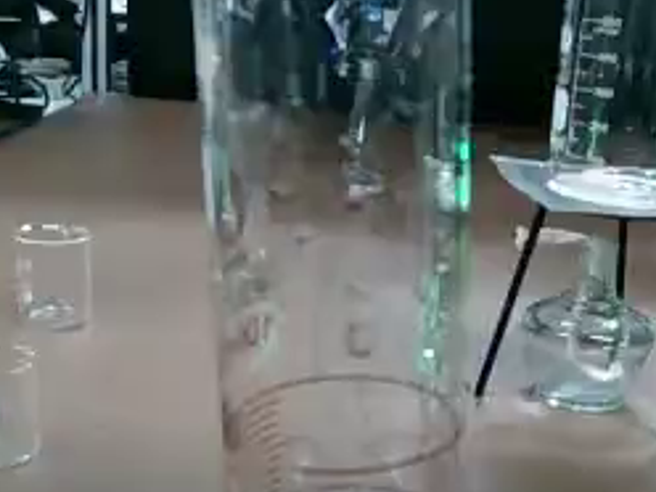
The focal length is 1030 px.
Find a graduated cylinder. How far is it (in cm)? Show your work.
Pixel: (337, 326)
Edge pixels: (221, 418), (467, 404)
Size in the image = √((467 - 221)² + (418 - 404)²) = 246 px
Physical size ≈ 2.9 cm
Depth = focal length × physical size / size in the image = 1030 × 2.9 / 246 = 12.1 cm
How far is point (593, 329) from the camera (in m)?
0.608
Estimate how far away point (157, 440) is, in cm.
51.6
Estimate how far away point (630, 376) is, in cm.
61.8
